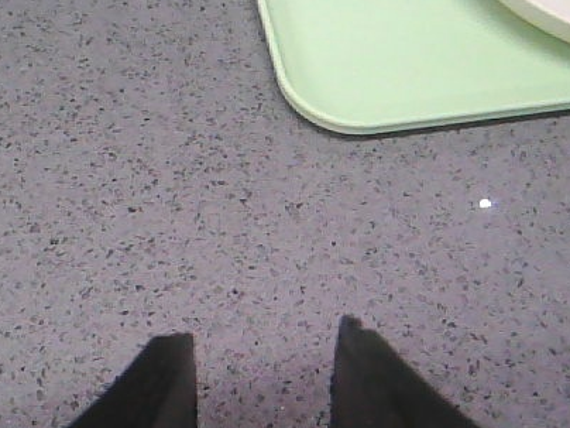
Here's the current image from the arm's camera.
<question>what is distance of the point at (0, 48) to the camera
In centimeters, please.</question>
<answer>30.6 cm</answer>
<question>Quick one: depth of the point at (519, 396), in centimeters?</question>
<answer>24.9 cm</answer>
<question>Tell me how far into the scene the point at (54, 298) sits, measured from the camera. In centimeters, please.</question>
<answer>25.0 cm</answer>
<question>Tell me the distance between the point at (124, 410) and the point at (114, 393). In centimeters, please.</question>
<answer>0.6 cm</answer>
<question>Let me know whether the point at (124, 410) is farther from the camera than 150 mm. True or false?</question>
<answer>false</answer>
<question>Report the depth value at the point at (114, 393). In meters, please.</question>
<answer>0.094 m</answer>
